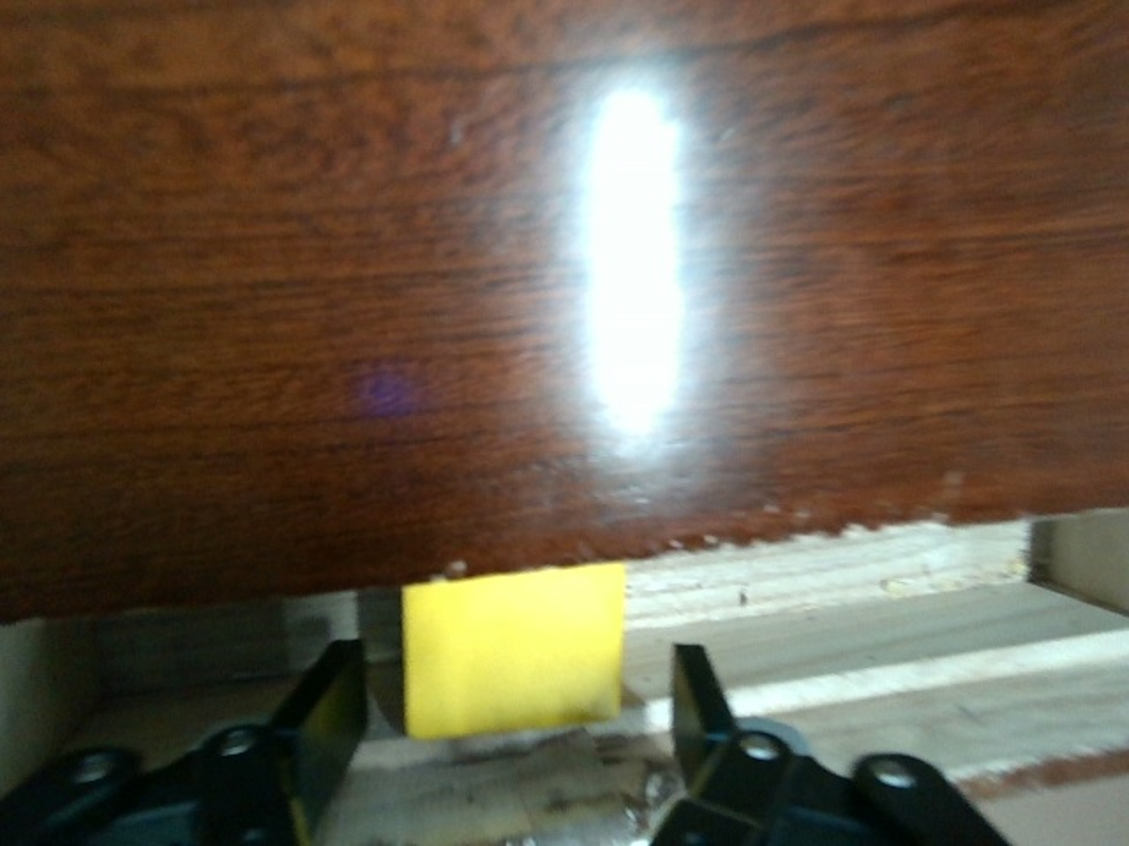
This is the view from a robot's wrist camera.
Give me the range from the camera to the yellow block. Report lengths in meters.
roughly 0.154 meters
